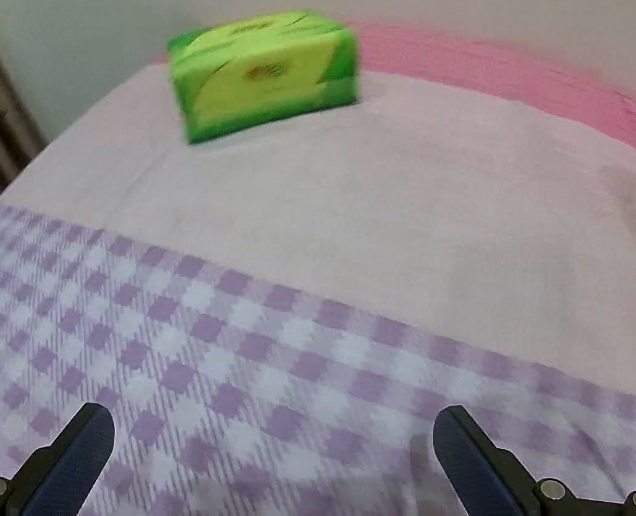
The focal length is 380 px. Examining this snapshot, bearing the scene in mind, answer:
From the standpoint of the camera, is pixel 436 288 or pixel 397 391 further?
pixel 436 288

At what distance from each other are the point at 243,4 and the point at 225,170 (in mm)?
361

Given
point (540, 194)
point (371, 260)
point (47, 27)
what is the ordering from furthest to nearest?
point (47, 27), point (540, 194), point (371, 260)

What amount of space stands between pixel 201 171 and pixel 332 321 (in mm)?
137

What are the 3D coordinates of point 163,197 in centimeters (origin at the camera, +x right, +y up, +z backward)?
(-9.5, 3.9, -22.1)

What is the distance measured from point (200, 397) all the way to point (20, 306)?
139mm

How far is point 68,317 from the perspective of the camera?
0.558 feet

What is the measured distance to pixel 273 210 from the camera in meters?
0.21

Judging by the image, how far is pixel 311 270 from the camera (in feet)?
0.59

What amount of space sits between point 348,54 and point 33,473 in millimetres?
278

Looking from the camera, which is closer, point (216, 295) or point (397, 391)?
point (397, 391)

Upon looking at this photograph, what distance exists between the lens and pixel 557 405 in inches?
5.20

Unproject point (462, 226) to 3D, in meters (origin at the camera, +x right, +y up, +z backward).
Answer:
(0.077, 0.018, -0.194)

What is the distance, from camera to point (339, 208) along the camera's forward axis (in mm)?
206

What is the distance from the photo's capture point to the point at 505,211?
0.20 metres

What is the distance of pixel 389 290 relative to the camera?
172 millimetres

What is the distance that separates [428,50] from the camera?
0.35 m

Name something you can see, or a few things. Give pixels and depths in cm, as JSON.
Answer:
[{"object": "tablecloth", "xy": [332, 223], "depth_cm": 19.9}]
